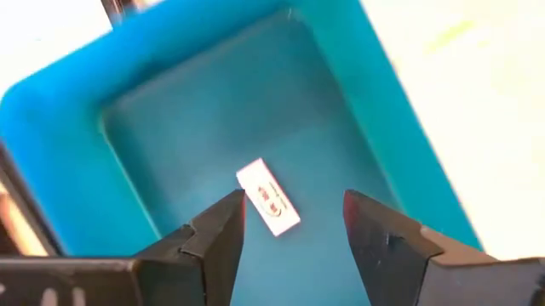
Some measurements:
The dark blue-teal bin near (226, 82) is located 121 mm from the end effector's fingertips.
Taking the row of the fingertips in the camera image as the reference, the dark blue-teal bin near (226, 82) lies above it.
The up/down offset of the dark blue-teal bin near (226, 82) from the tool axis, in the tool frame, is 38 mm up.
